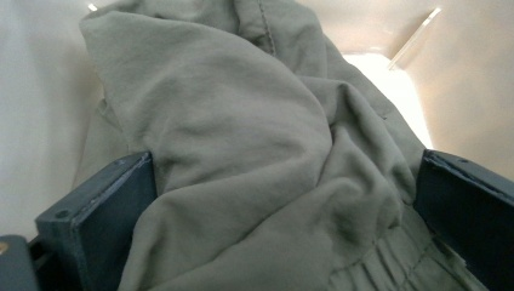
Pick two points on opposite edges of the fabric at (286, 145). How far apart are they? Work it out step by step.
Actual size: about 13.6 cm
Edge pixels: (86, 145), (421, 145)
Size in the image = 421 - 86 = 335 px
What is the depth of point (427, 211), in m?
0.09
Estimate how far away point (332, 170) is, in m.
0.08
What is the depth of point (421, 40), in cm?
14.1
